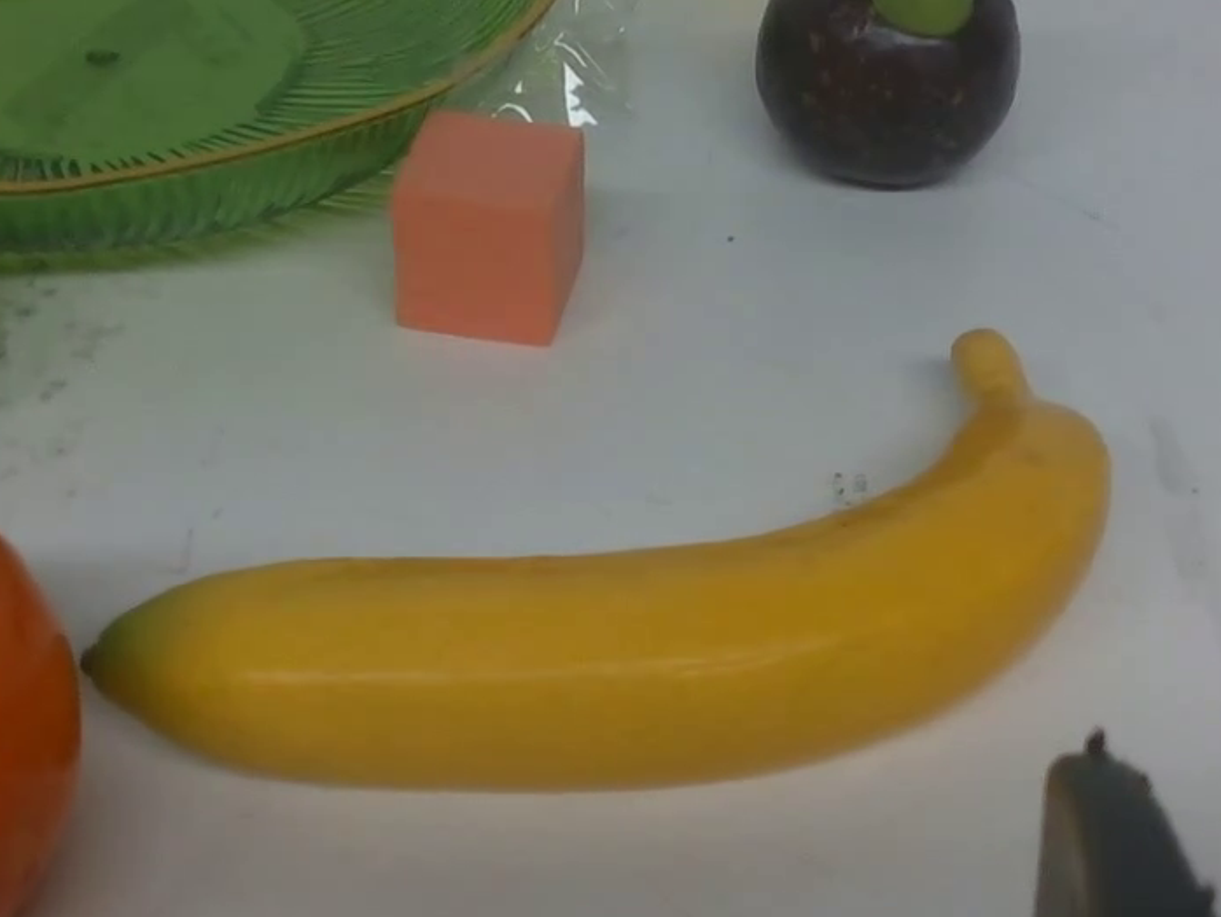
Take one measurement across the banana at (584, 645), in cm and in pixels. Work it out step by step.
True size ~ 16.7 cm
Endpoints: (219, 763), (1109, 477)
Size in pixels = sqrt((1109 - 219)**2 + (763 - 477)**2) = 935 px
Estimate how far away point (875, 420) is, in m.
0.344
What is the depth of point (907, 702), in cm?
26.8
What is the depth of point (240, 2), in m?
0.464
